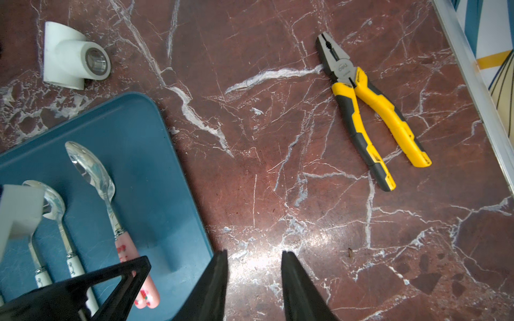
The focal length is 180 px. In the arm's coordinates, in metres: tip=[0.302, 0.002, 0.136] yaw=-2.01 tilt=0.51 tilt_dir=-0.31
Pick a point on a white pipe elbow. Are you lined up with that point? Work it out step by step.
White pipe elbow: pixel (69, 58)
Where the gripper would land: (261, 207)
Error right in the image ≈ -0.210 m
Error up in the image ≈ 0.156 m
Image right, in the arm's axes = (cos(yaw), sin(yaw)) = (cos(-2.01), sin(-2.01)) = (-0.425, -0.905)
Image up, in the arm's axes = (-sin(yaw), cos(yaw)) = (0.905, -0.425)
Move = error right × image right + error up × image up = -0.210 × (-0.425, -0.905) + 0.156 × (0.905, -0.425) = (0.230, 0.124) m
New position = tip + move = (0.302, 0.002) + (0.230, 0.124) = (0.532, 0.126) m
Length of the move = √(0.230² + 0.124²) = 0.261 m
Lined up (within 0.02 m)? 0.261 ≥ 0.02, so no
